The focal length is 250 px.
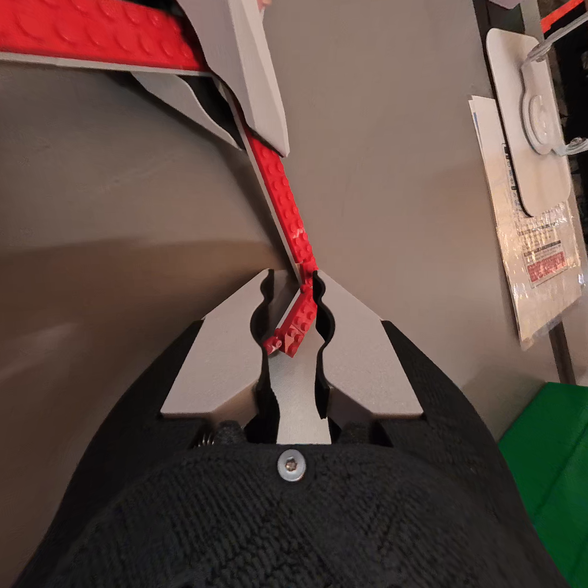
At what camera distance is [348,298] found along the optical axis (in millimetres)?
108

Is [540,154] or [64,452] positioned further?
[540,154]

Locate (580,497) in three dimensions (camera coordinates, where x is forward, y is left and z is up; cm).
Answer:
(18.7, -21.7, -15.4)

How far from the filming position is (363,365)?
76 mm

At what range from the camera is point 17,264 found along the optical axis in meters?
0.105

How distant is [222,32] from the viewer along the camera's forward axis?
3.43 inches

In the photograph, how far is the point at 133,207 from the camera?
0.125 m

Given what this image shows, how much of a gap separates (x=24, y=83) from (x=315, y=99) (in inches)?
6.23

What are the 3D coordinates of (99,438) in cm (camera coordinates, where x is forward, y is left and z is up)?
(5.8, 4.6, -3.4)

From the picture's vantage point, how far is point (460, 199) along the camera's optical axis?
0.252m

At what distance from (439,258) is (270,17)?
226 millimetres

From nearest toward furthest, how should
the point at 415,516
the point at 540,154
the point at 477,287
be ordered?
the point at 415,516
the point at 477,287
the point at 540,154

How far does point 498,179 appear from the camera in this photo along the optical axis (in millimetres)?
286

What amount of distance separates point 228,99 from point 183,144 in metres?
0.040

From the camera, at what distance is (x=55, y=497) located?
10.6 cm

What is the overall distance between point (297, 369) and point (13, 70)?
0.654 feet

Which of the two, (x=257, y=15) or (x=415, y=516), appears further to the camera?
(x=257, y=15)
